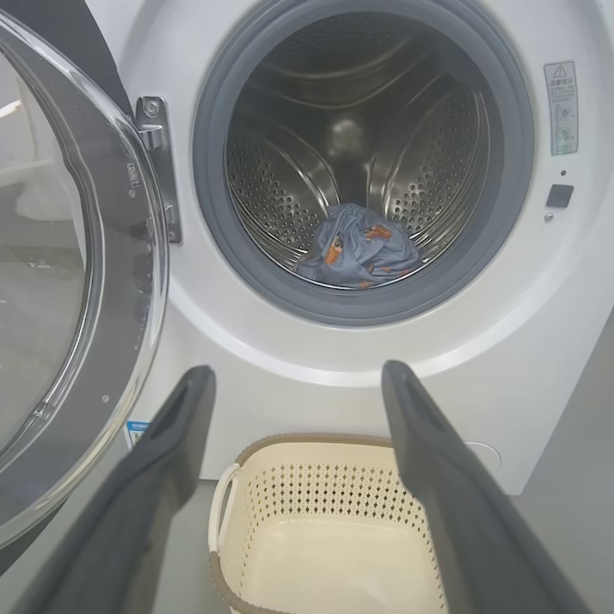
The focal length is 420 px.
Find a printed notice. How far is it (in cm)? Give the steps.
Location: (561, 70)
Edges: (559, 62), (567, 153)
Span in pixels = sqrt((567 - 559)**2 + (153 - 62)**2) = 91 px
Actual span ~ 7.8 cm
Distance from the camera = focal length * actual span / span in pixels = 420 * 7.8 / 91 = 36.0 cm
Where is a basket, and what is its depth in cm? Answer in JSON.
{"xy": [320, 543], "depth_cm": 55.4}
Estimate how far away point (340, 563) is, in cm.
53.1
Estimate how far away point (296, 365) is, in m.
0.515
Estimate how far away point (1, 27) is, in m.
0.193
